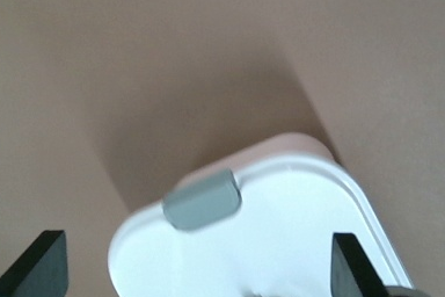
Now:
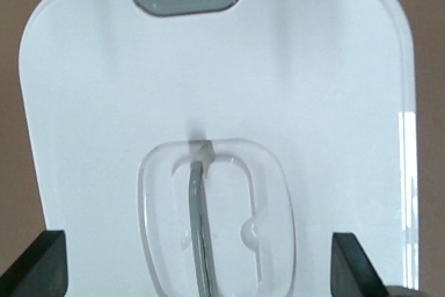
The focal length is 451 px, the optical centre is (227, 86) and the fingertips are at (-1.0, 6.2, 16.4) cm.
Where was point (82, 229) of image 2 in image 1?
out of view
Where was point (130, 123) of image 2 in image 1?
out of view
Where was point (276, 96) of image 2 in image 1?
[290, 255]
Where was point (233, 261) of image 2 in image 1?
out of view
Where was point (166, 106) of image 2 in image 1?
[220, 282]
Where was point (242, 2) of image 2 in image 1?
[244, 206]
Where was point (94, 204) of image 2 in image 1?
out of view
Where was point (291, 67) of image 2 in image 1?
[292, 237]
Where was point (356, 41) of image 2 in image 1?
[327, 208]
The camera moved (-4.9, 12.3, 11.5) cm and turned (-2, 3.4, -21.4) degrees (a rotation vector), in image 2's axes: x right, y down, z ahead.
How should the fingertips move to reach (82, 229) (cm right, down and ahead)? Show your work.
Match in image 1: out of view, so can't triangulate
Depth ~ 29.6 cm
Right of the camera = (x - centre x) * depth / focal length = (82 - 227) * 29.6 / 451 = -9.5 cm
Down from the camera = (y - centre y) * depth / focal length = (229 - 86) * 29.6 / 451 = 9.4 cm
From the fingertips = (right, down, depth) - fingertips = (-9.5, 9.4, 29.6) - (-1.0, 6.2, 16.4) = (-8.5, 3.2, 13.2) cm
Would closing now pinch that exact spot? no
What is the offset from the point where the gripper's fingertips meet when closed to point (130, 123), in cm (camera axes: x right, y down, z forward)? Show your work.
Match in image 1: out of view, so can't triangulate
Depth ~ 27.2 cm
Right of the camera = (x - centre x) * depth / focal length = (130 - 227) * 27.2 / 451 = -5.9 cm
Down from the camera = (y - centre y) * depth / focal length = (123 - 86) * 27.2 / 451 = 2.2 cm
From the fingertips = (right, down, depth) - fingertips = (-5.9, 2.2, 27.2) - (-1.0, 6.2, 16.4) = (-4.9, -4.0, 10.8) cm
Would closing now pinch that exact spot? no
